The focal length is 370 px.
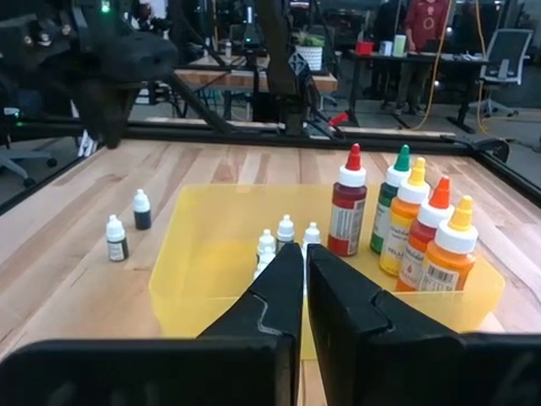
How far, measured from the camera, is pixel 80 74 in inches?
14.03

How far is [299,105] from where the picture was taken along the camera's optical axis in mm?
725

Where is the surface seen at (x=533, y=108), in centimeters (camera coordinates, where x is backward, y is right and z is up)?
(-461.0, 337.5, 120.6)

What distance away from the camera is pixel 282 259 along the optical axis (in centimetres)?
9.4

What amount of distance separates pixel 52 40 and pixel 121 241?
19.2cm

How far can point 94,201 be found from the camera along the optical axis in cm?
49.7

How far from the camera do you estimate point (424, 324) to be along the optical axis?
0.062m

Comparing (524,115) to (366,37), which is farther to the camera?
(524,115)

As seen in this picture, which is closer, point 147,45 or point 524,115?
point 147,45

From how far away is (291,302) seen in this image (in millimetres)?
70

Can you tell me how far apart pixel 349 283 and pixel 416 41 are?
14.434 ft

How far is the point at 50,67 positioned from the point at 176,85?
14.65 inches

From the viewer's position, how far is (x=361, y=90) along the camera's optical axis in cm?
464.3

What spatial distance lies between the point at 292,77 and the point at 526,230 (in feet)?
1.447

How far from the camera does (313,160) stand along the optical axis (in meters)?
0.681

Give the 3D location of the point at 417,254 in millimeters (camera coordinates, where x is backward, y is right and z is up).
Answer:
(-307, 124, -43)

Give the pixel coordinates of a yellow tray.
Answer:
[188,283]

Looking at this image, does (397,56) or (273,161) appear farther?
(397,56)
